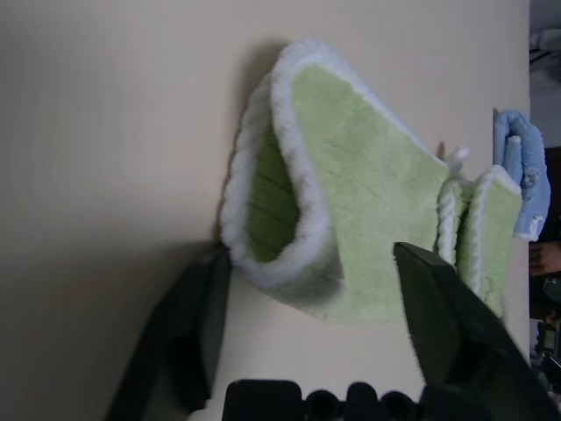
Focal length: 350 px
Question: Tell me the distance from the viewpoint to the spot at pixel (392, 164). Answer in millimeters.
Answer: It's roughly 202 mm from the lens.

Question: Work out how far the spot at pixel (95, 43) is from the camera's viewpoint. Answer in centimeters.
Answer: The camera is 9.6 cm from the spot at pixel (95, 43).

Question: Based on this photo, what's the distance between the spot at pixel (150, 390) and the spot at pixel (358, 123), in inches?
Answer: That's roughly 6.0 in.

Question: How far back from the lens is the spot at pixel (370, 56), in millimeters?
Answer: The spot at pixel (370, 56) sits about 214 mm away.

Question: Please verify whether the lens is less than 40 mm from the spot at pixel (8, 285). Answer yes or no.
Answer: no

